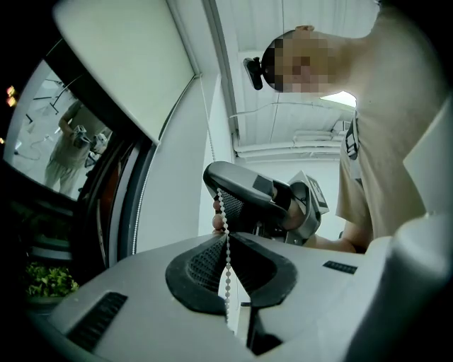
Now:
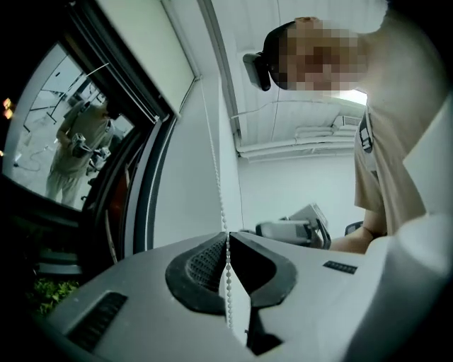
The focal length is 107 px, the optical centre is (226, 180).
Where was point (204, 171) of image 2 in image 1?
[189, 166]
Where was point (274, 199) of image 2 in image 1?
hidden
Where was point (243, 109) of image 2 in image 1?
[242, 109]
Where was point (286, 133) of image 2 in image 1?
[285, 136]
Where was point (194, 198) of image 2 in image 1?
[177, 192]
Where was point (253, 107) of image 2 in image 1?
[252, 107]
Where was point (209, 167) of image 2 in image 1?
[193, 163]
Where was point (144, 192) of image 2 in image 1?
[132, 184]
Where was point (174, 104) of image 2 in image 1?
[170, 100]
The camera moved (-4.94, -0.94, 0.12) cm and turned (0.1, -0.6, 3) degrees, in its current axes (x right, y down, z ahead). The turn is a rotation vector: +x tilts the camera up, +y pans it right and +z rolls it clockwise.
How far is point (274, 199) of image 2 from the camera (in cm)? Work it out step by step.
In image 1: hidden, so can't triangulate
Depth: about 171.5 cm
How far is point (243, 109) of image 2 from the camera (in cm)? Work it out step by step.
In image 1: (242, 109)
Lens distortion: too large to triangulate
Depth: about 119.5 cm
